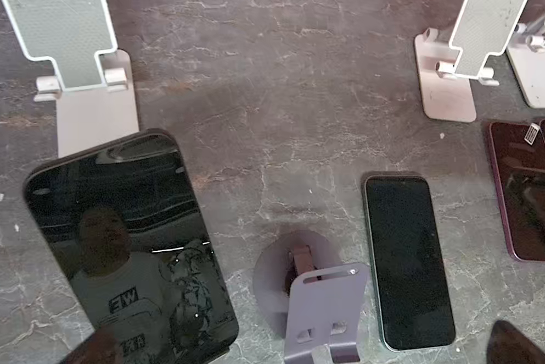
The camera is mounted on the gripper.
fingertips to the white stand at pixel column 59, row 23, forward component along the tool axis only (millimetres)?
Approx. 221mm.
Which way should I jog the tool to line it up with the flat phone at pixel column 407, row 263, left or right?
Right, that's it.
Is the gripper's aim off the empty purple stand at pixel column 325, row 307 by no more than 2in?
no
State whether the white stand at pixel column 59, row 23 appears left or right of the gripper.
I'd say left.
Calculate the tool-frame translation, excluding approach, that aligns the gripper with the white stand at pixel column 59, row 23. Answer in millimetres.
You'd move 184mm to the left and 30mm up.
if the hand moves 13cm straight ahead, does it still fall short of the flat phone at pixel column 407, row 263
yes
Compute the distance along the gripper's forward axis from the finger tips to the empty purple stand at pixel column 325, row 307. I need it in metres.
Approx. 0.123m.
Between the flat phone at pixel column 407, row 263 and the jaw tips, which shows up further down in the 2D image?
The jaw tips are further down in the 2D image.
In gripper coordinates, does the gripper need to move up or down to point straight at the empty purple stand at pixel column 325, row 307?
It's down.
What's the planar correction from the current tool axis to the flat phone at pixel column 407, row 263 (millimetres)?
You'd move 98mm to the right and 171mm down.
